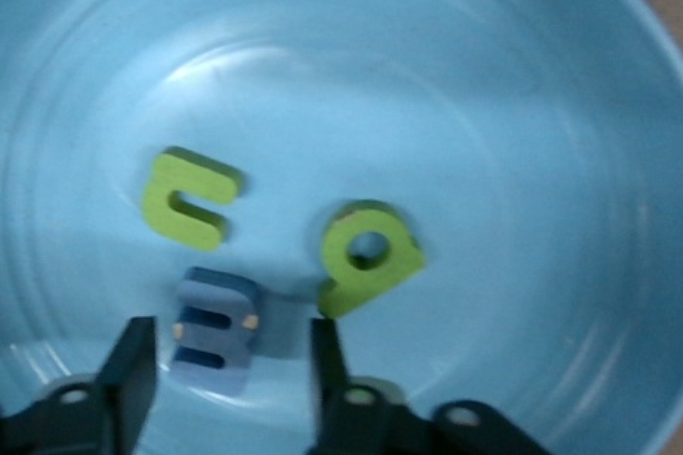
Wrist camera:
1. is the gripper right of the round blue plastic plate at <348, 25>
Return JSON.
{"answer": false}
